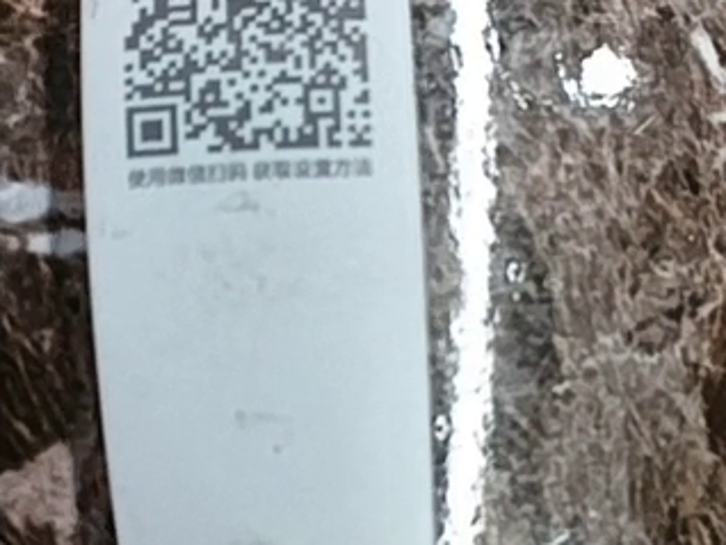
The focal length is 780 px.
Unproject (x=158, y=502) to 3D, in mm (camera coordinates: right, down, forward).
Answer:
(-21, 24, 77)

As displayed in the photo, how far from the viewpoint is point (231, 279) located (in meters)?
0.08

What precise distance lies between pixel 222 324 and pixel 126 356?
1.0cm

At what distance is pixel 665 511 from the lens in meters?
0.11

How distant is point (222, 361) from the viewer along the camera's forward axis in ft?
0.26

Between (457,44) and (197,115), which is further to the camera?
(457,44)

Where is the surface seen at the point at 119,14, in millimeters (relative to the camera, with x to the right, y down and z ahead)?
(-25, -27, 75)

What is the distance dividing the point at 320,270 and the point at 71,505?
49mm

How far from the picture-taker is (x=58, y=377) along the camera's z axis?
0.10m

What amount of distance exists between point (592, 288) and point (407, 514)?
0.150 feet

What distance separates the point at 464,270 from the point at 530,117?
2.4cm

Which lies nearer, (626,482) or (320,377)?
(320,377)

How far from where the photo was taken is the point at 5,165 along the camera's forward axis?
9.3 cm

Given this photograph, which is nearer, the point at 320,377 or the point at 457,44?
the point at 320,377

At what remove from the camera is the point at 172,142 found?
0.08 m

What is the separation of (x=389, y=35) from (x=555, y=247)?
0.140ft

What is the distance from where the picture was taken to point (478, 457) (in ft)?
0.35

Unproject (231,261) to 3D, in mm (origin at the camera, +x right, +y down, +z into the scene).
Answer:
(-13, -1, 78)

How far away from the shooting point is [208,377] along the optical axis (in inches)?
3.07

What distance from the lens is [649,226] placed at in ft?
0.36

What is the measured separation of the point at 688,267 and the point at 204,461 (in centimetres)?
7.7
